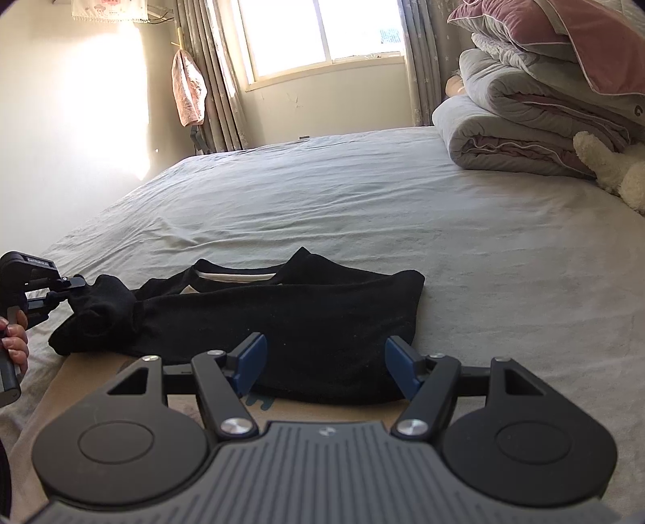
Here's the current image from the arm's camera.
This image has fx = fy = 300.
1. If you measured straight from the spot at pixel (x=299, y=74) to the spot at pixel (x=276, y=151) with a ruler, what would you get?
1.427m
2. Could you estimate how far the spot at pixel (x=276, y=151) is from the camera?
1.205m
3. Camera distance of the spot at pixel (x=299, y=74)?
2.109m
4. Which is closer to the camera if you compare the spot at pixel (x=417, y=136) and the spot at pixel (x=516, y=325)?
the spot at pixel (x=516, y=325)
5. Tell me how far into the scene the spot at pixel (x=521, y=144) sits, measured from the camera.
0.517m
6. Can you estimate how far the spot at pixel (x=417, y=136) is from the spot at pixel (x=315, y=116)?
1.514m
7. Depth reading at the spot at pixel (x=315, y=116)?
2.269m
